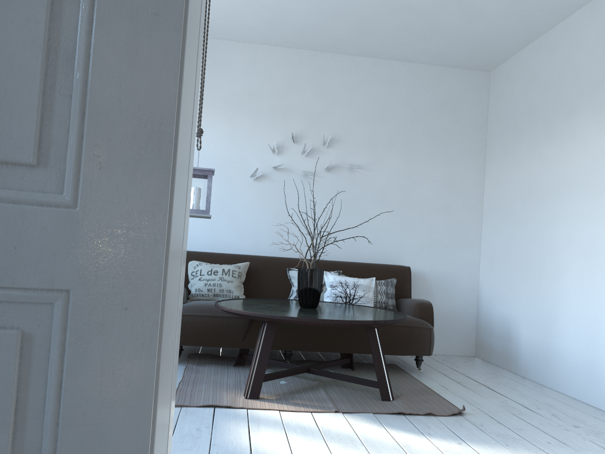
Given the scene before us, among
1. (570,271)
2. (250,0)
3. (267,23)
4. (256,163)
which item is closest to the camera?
(570,271)

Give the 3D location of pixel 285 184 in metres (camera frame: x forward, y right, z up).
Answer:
(4.90, -0.16, 0.49)

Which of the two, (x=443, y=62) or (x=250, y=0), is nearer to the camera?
(x=250, y=0)

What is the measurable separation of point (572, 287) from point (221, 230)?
9.52ft

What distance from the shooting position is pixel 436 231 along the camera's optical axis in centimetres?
508

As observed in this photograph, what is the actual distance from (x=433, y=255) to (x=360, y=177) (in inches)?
40.8

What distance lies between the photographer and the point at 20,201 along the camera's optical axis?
716 millimetres

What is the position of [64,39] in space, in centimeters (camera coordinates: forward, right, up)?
(74, -34, 28)

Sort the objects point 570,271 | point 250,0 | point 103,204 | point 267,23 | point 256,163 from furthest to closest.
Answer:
point 256,163 → point 267,23 → point 250,0 → point 570,271 → point 103,204

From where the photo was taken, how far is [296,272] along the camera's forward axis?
4431 millimetres

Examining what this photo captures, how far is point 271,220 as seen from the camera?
4868mm

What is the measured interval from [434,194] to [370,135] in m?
0.84

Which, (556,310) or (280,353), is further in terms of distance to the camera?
(280,353)

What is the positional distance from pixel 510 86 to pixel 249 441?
13.1 feet

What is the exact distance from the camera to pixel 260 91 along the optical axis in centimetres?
489

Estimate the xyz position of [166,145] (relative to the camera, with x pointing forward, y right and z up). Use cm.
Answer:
(77, -20, 13)

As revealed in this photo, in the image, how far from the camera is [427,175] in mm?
5086

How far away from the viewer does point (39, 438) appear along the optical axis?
28.4 inches

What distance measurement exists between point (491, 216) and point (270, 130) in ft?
7.34

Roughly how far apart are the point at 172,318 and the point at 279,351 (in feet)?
12.4

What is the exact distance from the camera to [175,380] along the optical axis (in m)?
1.11

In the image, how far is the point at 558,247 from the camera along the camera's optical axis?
12.8ft

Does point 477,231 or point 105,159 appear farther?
point 477,231
